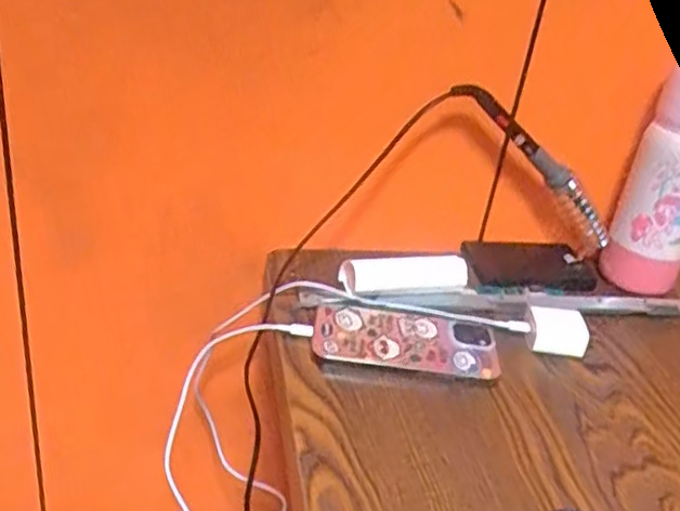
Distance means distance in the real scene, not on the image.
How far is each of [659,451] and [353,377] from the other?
0.709 ft

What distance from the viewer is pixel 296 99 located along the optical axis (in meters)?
0.546

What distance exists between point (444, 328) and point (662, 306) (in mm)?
214

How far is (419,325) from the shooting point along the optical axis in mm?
561

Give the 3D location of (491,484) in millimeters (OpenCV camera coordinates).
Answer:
(95, 144, 454)

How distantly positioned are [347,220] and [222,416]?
0.274m

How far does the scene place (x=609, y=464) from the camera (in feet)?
1.580

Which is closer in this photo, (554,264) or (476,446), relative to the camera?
(476,446)

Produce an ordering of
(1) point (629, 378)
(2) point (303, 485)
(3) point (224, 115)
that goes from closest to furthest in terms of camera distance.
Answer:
(2) point (303, 485) → (3) point (224, 115) → (1) point (629, 378)

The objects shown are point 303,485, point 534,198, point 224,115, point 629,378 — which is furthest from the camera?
point 534,198

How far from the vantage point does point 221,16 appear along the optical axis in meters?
0.341

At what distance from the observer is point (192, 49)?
354mm

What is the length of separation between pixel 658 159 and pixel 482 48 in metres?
0.175

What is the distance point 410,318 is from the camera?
22.34 inches

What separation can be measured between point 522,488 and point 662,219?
28.0 cm

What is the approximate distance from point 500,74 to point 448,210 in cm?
12.8

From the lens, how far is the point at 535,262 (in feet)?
2.297

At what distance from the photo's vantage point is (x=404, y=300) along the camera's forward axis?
0.587m

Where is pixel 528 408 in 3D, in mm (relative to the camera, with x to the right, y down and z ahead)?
(134, 108, 511)

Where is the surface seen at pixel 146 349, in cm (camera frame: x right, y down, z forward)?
(-22.9, 11.1, 85.6)

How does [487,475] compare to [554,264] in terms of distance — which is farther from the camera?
[554,264]

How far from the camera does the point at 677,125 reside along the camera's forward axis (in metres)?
0.574

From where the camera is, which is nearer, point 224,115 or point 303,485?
point 303,485
